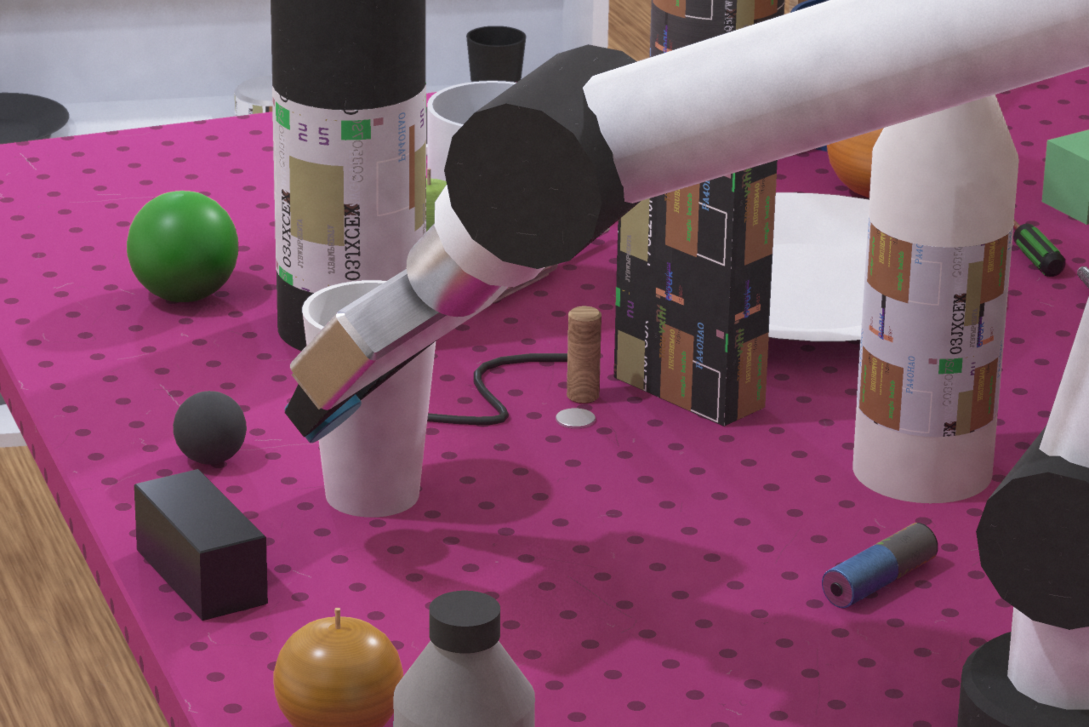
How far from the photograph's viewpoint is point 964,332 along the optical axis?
68.56 inches

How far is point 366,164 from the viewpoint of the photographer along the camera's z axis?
6.169 ft

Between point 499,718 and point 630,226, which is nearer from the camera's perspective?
point 499,718

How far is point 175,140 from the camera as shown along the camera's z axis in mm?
2230

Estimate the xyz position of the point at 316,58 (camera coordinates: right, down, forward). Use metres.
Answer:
(-0.127, -0.170, 1.854)

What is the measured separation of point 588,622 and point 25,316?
1.581 ft

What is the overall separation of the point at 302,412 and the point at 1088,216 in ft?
2.20

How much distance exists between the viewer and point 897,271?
5.690 ft

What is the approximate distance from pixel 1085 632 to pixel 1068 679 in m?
0.03

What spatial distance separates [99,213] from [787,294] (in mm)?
446

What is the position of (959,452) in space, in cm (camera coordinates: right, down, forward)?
(22.1, 4.7, 177.3)

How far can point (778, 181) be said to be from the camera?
2182mm

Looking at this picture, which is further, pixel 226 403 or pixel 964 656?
pixel 226 403

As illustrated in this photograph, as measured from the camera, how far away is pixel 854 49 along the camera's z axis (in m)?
1.42

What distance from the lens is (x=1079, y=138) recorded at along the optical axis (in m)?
2.14

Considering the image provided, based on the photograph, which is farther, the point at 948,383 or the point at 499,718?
the point at 948,383

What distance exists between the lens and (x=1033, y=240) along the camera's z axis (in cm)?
206.2
